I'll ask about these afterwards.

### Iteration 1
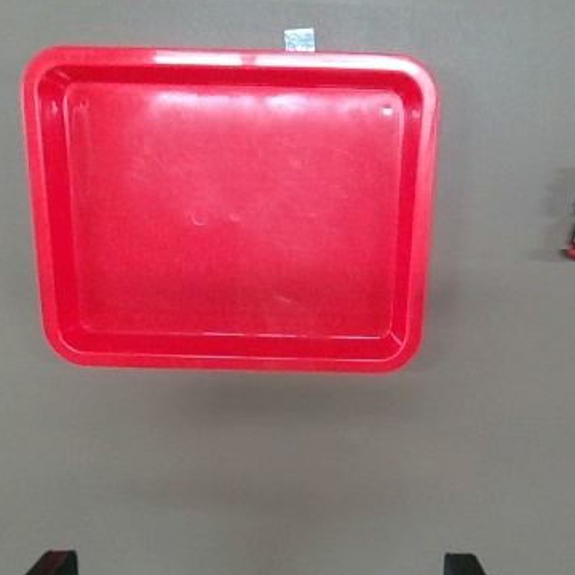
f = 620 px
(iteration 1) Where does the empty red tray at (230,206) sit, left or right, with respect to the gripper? left

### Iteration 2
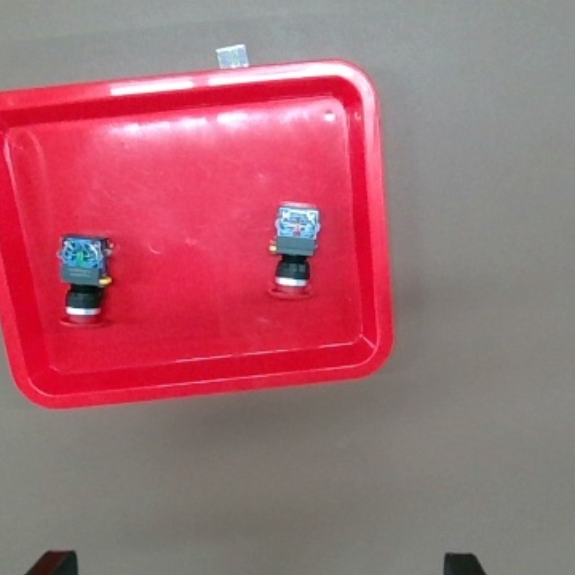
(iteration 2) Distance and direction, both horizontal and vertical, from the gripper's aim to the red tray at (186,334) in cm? left 9.4, then up 2.6
